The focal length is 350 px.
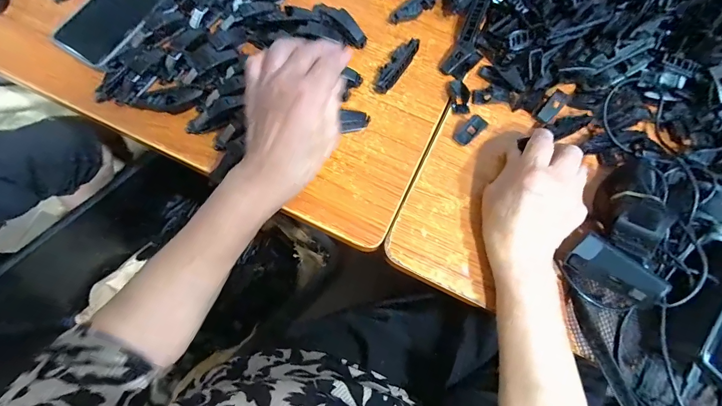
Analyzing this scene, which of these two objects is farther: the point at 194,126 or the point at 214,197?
the point at 194,126

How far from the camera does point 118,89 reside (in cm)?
38.0

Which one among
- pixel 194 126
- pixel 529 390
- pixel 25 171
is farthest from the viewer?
pixel 25 171

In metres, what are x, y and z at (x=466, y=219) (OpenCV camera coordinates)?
(0.108, 0.017, 0.357)

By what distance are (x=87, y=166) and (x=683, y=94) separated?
0.83m

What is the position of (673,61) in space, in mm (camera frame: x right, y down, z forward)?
(345, -157, 384)

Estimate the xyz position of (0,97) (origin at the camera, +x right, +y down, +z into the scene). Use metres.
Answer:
(-0.519, -0.152, 0.507)

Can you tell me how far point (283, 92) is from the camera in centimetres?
27.6

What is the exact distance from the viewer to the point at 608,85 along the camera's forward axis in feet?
1.27

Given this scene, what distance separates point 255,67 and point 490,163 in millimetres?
250

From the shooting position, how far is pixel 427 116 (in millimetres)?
390

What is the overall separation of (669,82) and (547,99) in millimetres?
136

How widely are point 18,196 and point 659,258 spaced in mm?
819

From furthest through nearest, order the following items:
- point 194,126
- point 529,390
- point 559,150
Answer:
1. point 194,126
2. point 559,150
3. point 529,390

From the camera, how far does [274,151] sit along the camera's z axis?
28.1 cm

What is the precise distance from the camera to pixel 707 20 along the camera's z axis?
1.206 ft

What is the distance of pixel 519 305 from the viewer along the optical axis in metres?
0.31

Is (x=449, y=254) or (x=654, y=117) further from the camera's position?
(x=654, y=117)

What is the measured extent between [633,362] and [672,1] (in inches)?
14.61

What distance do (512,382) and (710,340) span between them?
0.528ft

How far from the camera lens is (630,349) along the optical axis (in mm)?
329

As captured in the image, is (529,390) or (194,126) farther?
(194,126)

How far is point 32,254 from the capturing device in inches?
25.00
